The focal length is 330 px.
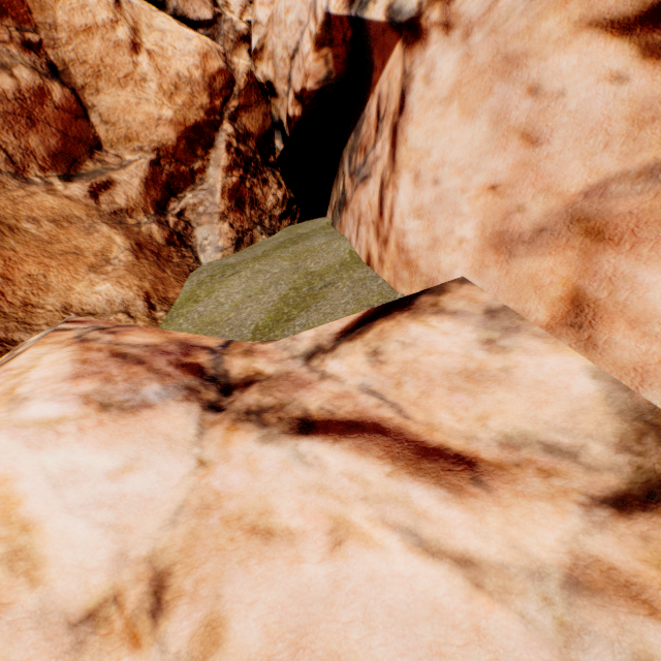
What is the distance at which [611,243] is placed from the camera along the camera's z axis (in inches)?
112

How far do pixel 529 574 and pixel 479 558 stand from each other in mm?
265

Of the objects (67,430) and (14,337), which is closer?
(67,430)

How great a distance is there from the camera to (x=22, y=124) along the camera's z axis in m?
6.61

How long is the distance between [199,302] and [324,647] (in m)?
7.39

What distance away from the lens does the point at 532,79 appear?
3475 millimetres

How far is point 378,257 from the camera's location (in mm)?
6625

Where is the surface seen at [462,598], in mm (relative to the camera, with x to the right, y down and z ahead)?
(740, 1506, 1857)

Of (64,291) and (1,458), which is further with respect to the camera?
(64,291)

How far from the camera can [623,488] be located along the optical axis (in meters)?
2.29

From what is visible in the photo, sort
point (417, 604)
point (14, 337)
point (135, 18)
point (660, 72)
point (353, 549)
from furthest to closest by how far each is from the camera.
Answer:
1. point (135, 18)
2. point (14, 337)
3. point (660, 72)
4. point (353, 549)
5. point (417, 604)

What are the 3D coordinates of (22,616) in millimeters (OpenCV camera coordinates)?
(-1878, 1740, 2014)

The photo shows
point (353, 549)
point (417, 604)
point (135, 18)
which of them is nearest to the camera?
point (417, 604)

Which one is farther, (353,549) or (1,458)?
(1,458)

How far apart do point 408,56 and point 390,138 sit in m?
1.18

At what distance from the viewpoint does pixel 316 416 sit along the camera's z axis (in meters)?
3.27

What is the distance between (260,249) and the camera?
10.4 m

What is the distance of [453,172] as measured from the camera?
4500mm

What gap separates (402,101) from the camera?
220 inches

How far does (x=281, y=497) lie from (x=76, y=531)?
4.81 ft

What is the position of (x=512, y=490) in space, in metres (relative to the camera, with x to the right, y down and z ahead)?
(1.31, 1.15, 2.38)

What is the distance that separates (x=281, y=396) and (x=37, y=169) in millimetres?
7602

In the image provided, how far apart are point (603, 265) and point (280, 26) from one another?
999 cm
